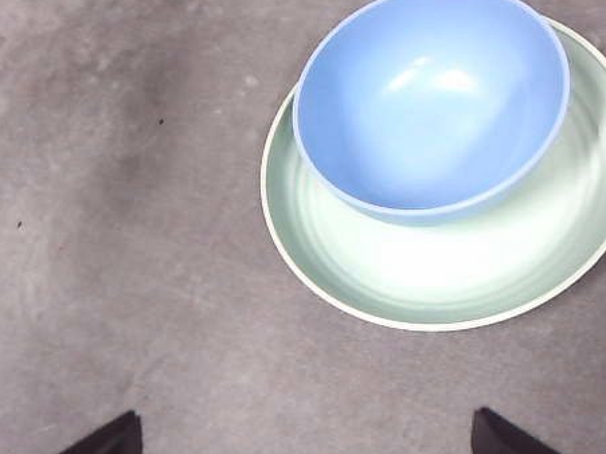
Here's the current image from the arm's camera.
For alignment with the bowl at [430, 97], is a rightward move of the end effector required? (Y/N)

Y

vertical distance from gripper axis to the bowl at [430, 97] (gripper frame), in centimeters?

4.4 cm up in the tool frame.

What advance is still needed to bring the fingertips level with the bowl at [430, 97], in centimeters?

Around 28.6 cm to go.

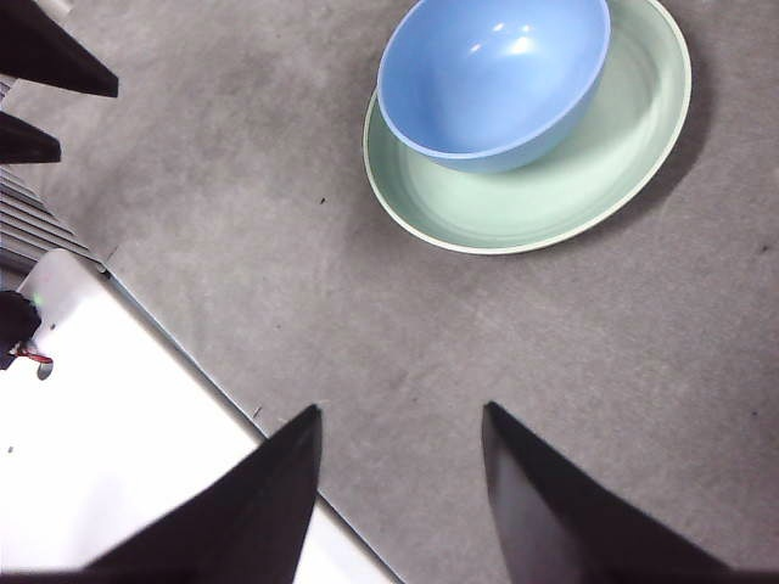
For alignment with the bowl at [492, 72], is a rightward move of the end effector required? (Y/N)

Y

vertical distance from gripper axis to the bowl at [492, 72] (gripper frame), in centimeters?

7.5 cm up in the tool frame.

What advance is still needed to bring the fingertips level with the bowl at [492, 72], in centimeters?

Around 29.3 cm to go.

